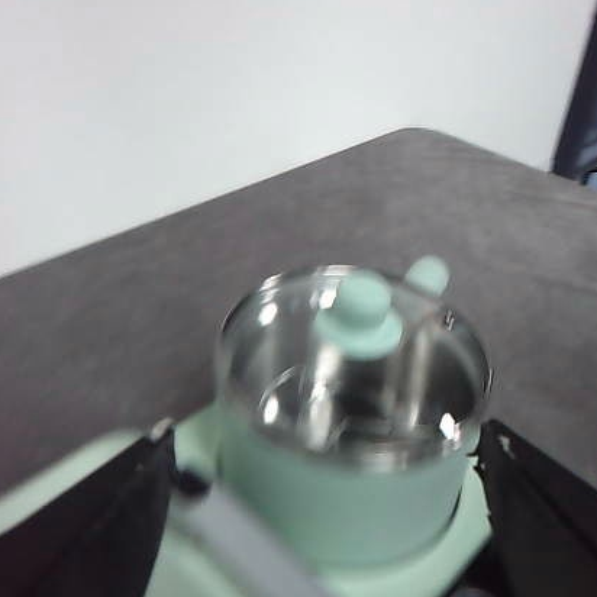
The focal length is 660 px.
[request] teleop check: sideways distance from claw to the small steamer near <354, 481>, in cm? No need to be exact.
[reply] right: 1 cm
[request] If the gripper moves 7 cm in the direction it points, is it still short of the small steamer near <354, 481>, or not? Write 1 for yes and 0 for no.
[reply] 1
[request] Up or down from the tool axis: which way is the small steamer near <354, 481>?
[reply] down
